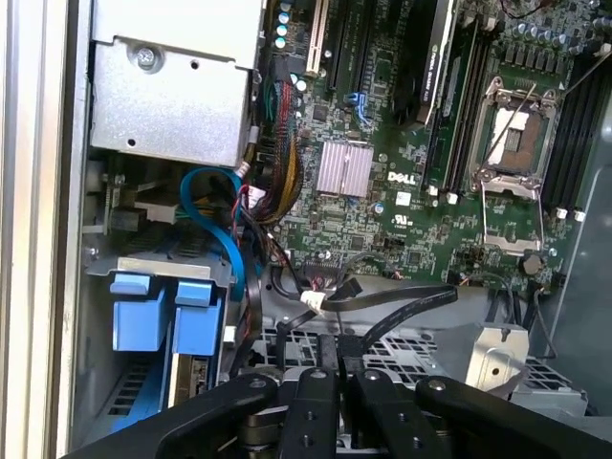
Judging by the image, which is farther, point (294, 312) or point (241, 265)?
point (294, 312)

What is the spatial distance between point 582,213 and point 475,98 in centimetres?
15.3

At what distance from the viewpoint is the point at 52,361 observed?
0.559 ft

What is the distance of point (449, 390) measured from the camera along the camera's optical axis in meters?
0.108

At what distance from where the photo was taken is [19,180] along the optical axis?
149 millimetres

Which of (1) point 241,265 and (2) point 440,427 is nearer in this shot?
(2) point 440,427

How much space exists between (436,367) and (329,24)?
0.970 ft

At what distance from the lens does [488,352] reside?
28.8 centimetres

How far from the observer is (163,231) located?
0.243m

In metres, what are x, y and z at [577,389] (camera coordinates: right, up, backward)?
(0.232, -0.134, -0.321)

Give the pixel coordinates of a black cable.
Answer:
(414,308)

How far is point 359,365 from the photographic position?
0.428 feet

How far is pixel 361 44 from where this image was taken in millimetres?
298

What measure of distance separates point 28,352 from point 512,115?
1.264ft

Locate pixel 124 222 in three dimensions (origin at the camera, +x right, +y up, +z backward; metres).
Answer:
(-0.093, 0.006, -0.192)

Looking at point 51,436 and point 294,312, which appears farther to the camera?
point 294,312

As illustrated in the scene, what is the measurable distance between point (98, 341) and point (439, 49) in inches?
10.89

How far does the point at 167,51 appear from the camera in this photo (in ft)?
0.516
